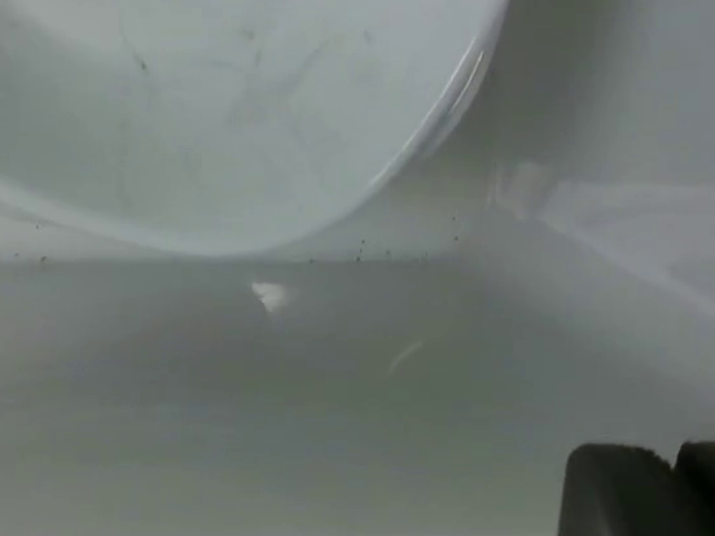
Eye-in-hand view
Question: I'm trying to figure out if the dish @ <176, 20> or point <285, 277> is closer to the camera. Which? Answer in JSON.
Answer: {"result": "dish @ <176, 20>"}

